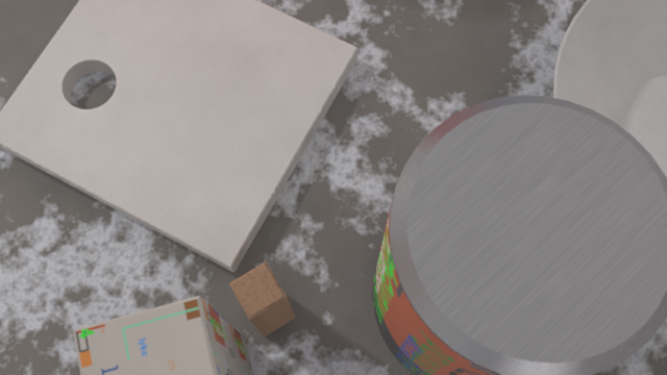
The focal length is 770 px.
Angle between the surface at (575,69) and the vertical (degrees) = 43 deg
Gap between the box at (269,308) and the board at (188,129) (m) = 0.014 m
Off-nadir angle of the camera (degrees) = 17 deg
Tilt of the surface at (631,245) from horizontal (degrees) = 0 deg
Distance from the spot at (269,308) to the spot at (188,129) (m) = 0.093 m
